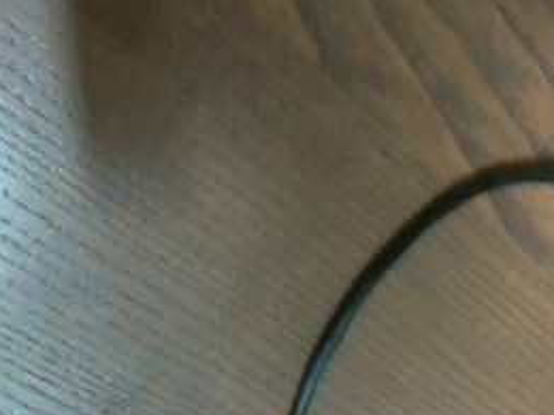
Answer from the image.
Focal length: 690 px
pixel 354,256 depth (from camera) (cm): 20.1
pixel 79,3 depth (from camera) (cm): 16.4
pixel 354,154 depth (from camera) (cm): 19.1
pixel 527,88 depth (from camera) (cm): 19.7
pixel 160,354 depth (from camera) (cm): 19.5
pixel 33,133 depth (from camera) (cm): 17.0
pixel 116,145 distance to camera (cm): 17.5
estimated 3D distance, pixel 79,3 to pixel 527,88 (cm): 12.2
